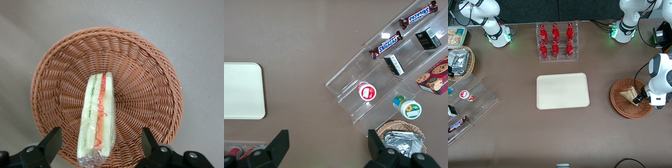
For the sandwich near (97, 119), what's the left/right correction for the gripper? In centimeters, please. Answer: left by 1.2
